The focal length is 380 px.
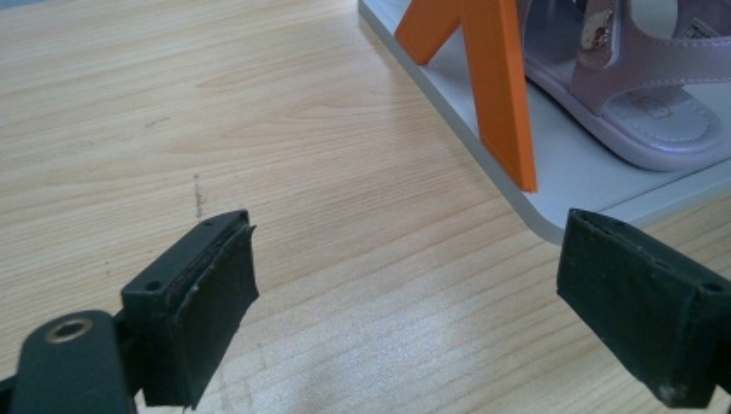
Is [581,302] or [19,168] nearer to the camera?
[581,302]

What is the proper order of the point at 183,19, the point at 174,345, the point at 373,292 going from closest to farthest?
the point at 174,345, the point at 373,292, the point at 183,19

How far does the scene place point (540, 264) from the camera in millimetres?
163

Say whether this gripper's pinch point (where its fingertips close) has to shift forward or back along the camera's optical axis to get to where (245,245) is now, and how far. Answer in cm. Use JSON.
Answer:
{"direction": "back", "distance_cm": 2.3}

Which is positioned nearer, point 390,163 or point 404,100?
point 390,163

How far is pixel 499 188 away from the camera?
186mm

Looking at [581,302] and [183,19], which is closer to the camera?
[581,302]

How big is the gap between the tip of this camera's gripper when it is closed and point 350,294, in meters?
0.056

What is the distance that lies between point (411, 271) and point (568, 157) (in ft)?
0.325

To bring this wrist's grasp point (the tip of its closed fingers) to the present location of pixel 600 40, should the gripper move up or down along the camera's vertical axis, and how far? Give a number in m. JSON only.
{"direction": "up", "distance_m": 0.082}

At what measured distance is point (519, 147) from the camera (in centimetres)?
16.1

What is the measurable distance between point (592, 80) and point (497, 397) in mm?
150

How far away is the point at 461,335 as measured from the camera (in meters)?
0.147

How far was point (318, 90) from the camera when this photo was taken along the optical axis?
0.238m

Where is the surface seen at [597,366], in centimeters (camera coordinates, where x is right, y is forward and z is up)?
(8.6, 13.8, -5.9)

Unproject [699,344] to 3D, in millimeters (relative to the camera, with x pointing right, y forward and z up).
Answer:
(55, 62, -23)

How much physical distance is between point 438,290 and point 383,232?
0.037 meters

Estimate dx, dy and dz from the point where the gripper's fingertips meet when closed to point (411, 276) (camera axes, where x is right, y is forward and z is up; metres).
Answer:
(0.010, 0.048, -0.023)

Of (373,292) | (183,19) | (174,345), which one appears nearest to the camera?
(174,345)

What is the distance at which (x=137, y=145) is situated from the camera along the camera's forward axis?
215 mm

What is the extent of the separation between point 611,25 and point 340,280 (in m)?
0.160

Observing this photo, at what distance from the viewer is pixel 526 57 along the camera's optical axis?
0.714 feet

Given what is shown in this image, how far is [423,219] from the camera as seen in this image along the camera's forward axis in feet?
0.584

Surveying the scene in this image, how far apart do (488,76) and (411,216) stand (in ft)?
0.235

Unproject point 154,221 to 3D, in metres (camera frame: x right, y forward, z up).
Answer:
(-0.104, 0.184, -0.007)

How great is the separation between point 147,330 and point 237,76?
222 mm

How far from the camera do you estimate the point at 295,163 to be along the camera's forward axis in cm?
20.2
